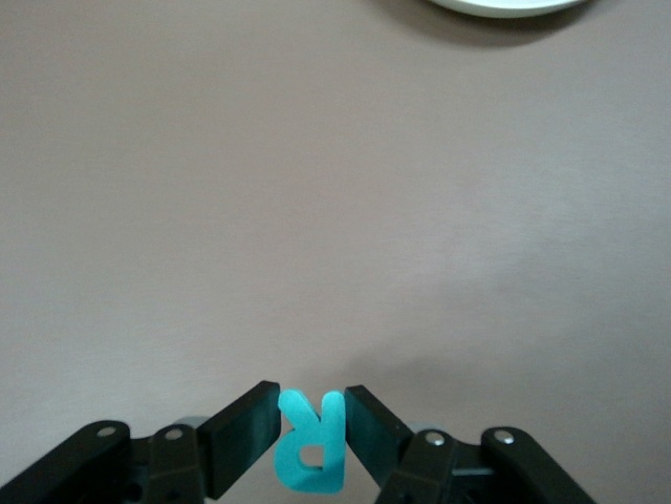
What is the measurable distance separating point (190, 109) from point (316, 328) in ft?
0.53

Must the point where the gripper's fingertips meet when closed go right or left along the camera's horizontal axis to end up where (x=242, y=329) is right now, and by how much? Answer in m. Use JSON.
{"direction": "left", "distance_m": 0.044}

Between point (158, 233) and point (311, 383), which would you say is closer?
point (311, 383)

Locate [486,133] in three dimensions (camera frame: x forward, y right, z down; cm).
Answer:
(25.2, 9.2, -7.6)

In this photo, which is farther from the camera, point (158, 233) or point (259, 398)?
point (158, 233)

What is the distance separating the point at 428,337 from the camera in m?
0.23

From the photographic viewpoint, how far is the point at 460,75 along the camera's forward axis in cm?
26.2

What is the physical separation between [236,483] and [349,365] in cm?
14.0

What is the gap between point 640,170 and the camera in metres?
0.24

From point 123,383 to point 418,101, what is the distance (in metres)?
0.24

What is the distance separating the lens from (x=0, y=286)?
238 mm

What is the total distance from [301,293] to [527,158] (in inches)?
6.32

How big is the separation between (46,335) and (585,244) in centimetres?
31.6

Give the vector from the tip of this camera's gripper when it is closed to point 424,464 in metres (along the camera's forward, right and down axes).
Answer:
(-0.066, 0.031, -0.012)

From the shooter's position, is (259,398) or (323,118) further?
(323,118)

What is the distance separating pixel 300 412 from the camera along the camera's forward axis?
14.2 cm

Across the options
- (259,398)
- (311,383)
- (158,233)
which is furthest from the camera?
(158,233)

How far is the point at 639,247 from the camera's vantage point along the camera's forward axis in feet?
0.77

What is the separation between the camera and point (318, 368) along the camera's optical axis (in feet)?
0.73

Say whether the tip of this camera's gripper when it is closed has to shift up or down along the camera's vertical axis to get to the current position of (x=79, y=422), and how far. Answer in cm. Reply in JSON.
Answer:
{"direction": "down", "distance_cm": 2.9}

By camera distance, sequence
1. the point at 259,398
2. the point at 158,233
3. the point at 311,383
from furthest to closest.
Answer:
the point at 158,233 → the point at 311,383 → the point at 259,398

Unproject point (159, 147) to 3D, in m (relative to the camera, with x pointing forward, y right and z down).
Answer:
(0.255, -0.113, -0.069)

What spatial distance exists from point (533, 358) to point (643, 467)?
7.4cm

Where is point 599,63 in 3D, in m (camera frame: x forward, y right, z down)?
(0.261, 0.169, -0.125)

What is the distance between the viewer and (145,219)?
245 mm

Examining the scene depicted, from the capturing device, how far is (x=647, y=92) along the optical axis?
0.26 m

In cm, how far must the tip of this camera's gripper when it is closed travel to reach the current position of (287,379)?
6.1
